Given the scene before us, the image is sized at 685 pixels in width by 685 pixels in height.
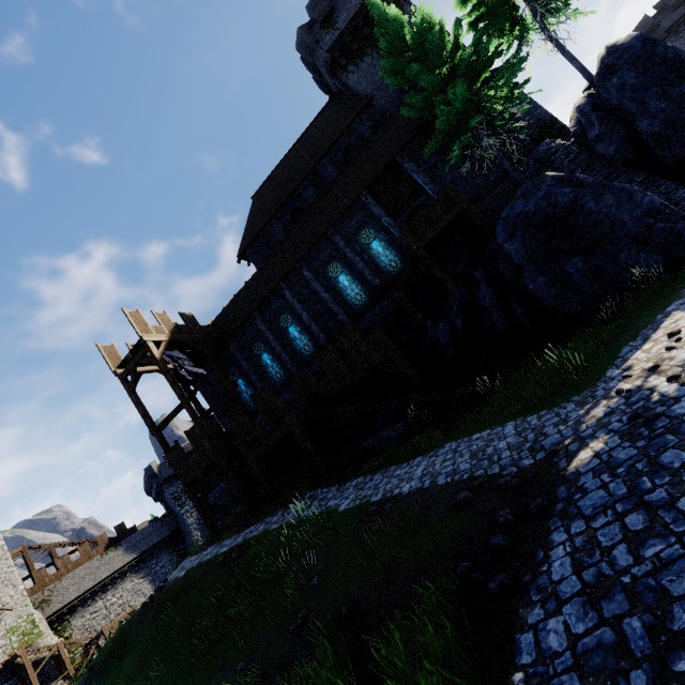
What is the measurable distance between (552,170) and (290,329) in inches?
691

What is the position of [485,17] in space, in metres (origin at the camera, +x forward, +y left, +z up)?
(16.12, -6.73, 15.29)

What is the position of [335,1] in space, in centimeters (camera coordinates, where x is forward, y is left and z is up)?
(2475, 50, 2463)

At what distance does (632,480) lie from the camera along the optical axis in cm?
450

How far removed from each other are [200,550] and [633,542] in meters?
18.6

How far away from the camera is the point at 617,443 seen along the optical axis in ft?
18.0

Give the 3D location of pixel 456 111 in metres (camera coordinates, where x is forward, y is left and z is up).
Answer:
(15.94, -5.30, 10.73)

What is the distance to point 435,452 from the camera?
11.2 meters

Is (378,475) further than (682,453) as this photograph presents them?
Yes

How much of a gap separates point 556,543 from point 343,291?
19.2m

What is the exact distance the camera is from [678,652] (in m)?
2.53

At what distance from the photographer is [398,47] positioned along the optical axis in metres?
17.4

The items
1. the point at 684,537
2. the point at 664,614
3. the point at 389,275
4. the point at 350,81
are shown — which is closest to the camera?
the point at 664,614

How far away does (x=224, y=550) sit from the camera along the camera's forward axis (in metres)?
13.9

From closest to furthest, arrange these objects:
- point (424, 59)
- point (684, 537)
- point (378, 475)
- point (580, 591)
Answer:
point (684, 537), point (580, 591), point (378, 475), point (424, 59)

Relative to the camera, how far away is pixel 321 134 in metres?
27.2

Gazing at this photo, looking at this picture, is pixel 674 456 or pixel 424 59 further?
pixel 424 59

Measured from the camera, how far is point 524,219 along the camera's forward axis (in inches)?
563

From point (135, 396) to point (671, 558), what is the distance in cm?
2247

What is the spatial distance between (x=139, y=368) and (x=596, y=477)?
23.2 metres

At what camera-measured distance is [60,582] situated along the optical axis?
36.9 meters

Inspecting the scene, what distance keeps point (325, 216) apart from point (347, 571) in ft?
67.1

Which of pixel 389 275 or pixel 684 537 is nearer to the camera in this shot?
pixel 684 537
